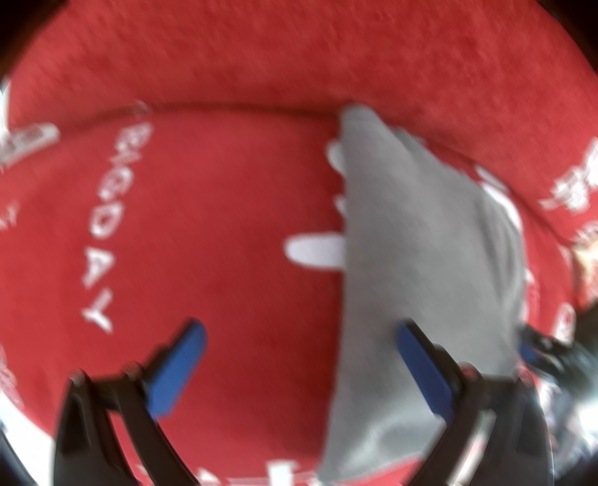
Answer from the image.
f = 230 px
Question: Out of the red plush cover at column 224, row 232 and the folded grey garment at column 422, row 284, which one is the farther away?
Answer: The red plush cover.

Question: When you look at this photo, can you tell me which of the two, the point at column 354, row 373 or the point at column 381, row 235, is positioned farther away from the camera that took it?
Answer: The point at column 381, row 235.

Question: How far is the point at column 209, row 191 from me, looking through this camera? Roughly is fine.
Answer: 17 centimeters.

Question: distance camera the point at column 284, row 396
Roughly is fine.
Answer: 15 centimeters.

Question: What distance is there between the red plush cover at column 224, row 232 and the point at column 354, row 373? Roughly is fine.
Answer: 13 centimeters.

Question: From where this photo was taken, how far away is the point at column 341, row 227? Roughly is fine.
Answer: 18 centimeters.

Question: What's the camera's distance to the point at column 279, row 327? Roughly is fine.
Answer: 16 centimeters.

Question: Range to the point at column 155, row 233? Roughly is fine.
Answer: 16 centimeters.

